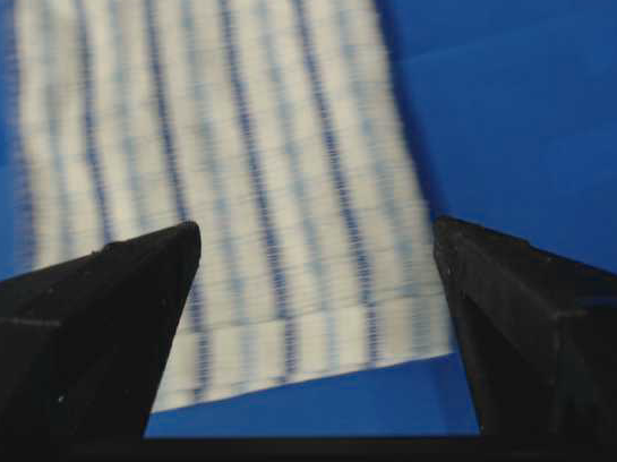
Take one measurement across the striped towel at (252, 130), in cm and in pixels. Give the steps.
Physical span ≈ 13.3 cm
Endpoints: (17, 177), (393, 103)
Span in pixels = √((393 - 17)² + (177 - 103)²) = 383 px
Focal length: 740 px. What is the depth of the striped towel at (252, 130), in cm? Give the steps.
Distance from the camera = focal length · physical span / span in pixels = 740 · 13.3 / 383 = 25.7 cm
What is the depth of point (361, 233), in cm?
22.9
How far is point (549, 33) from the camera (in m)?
0.237
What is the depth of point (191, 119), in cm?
25.0
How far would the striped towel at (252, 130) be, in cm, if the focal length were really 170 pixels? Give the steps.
Distance from the camera = focal length · physical span / span in pixels = 170 · 13.3 / 383 = 5.9 cm
